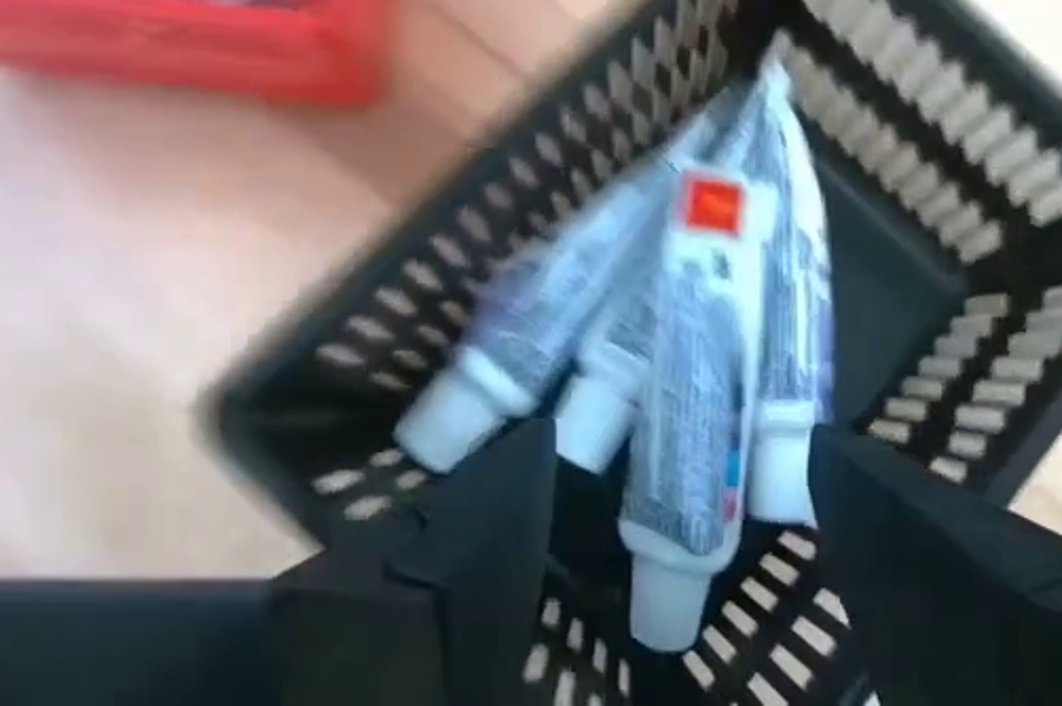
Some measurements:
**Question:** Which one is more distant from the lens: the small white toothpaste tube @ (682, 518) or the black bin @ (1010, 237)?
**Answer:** The black bin is further.

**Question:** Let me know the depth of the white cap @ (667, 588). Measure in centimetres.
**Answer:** 14.2 centimetres from the camera.

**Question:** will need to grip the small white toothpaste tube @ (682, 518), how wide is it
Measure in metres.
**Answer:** Around 0.024 metres across.

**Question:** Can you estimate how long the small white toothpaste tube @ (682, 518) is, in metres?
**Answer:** I make the small white toothpaste tube @ (682, 518) about 0.099 metres.

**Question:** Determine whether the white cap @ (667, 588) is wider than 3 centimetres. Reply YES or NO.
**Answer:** NO

